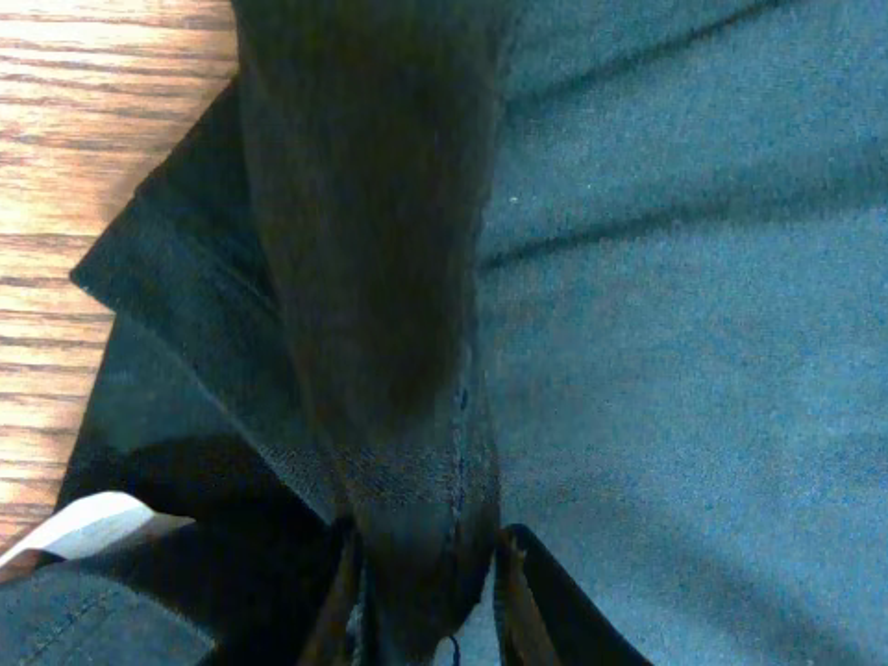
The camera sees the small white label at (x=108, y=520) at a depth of 131 mm.
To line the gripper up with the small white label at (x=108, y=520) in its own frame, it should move 71 mm to the left and 22 mm down.
